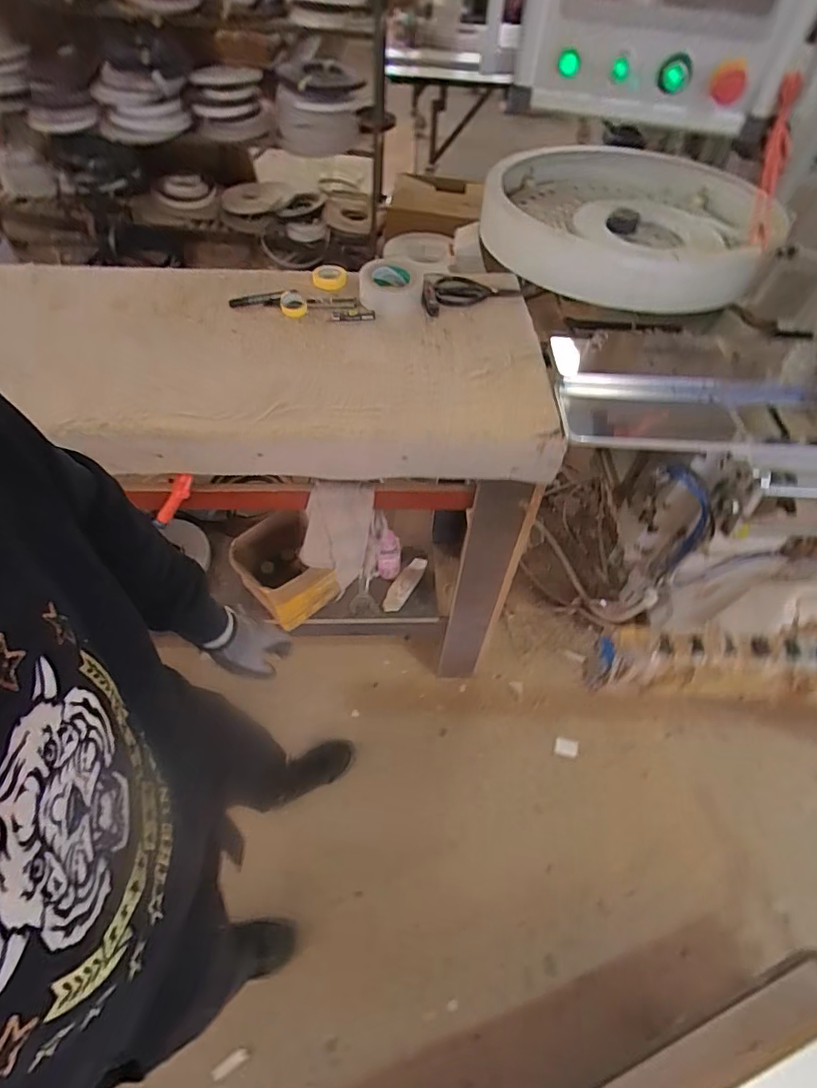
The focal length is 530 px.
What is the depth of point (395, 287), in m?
0.973
